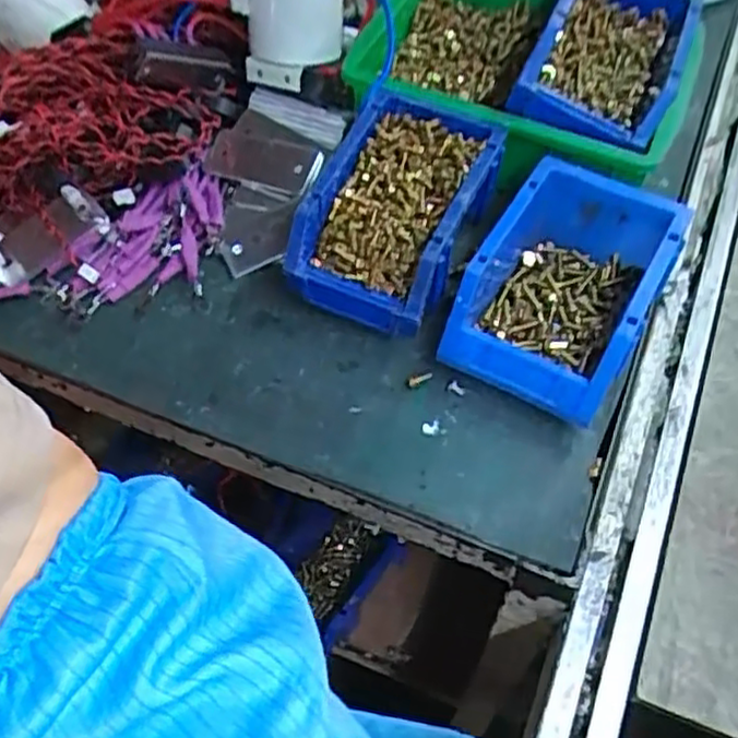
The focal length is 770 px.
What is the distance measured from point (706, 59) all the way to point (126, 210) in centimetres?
51.9

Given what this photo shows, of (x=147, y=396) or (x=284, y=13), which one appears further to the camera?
(x=284, y=13)

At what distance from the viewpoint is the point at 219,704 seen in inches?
8.81

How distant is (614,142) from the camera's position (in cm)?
55.0

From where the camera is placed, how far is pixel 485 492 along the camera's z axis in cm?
47.6

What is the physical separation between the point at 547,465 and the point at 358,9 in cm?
43.3

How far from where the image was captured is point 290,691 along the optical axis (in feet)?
0.736

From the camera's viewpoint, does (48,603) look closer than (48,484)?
Yes

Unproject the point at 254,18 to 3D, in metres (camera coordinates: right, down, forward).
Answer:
(-0.091, -0.280, 0.614)

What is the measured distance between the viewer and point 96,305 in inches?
21.69

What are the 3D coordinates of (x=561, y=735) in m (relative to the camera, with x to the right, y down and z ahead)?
(0.106, 0.201, 0.423)

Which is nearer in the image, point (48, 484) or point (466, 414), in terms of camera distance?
point (48, 484)

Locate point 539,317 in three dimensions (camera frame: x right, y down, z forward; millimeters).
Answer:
(116, -35, 521)

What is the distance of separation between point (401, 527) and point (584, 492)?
0.381 feet

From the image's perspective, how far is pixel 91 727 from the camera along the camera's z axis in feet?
0.693

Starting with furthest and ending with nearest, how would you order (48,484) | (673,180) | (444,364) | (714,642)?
(673,180)
(444,364)
(714,642)
(48,484)

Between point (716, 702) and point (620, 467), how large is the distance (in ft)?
0.474

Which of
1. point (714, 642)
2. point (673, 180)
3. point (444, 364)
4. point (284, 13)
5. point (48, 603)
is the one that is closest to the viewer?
point (48, 603)

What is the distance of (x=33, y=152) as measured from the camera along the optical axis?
54.0 cm

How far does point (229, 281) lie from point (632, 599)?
1.124 feet

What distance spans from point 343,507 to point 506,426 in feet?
0.387

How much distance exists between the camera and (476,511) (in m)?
0.469

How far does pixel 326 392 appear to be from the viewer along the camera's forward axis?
520mm
